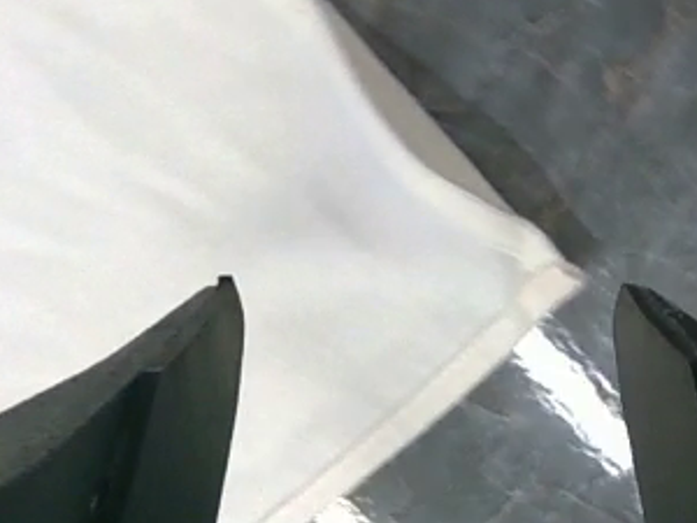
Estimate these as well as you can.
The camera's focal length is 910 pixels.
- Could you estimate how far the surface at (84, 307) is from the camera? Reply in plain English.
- That's 11.2 in.
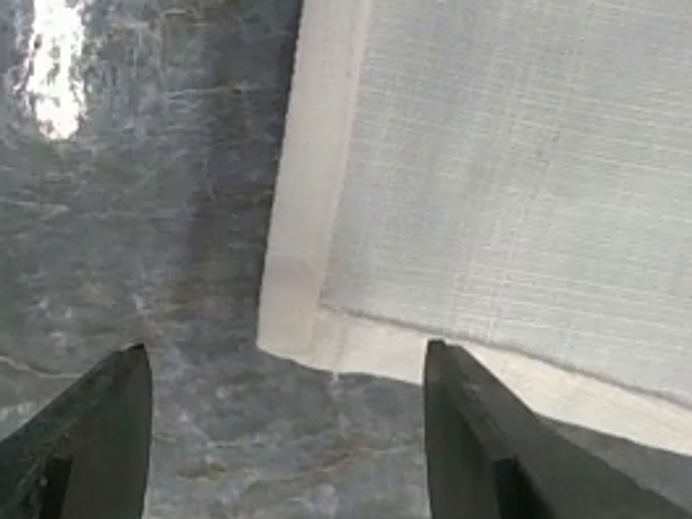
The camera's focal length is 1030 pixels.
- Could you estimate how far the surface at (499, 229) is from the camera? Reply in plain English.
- That's 6.5 in.
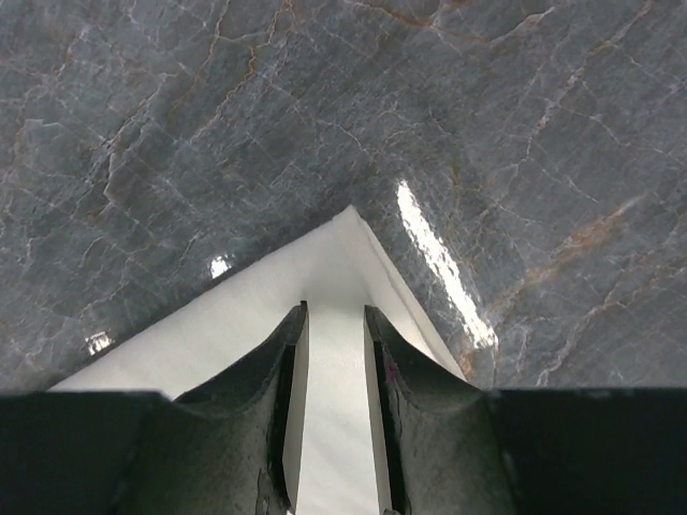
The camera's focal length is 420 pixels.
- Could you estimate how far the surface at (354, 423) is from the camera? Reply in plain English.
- That's 7.7 in.
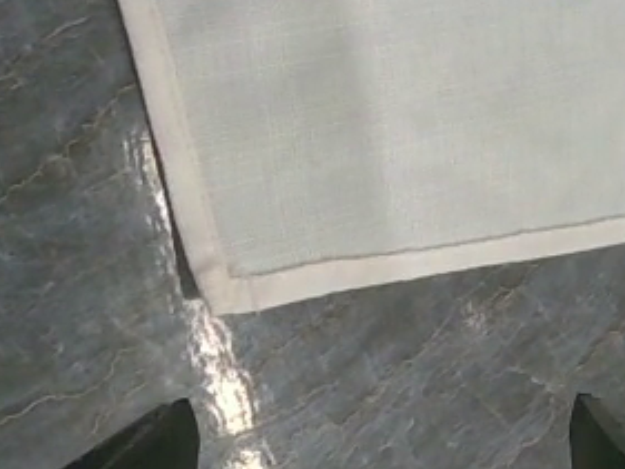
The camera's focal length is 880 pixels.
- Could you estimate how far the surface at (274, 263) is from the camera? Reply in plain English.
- That's 10.2 in.
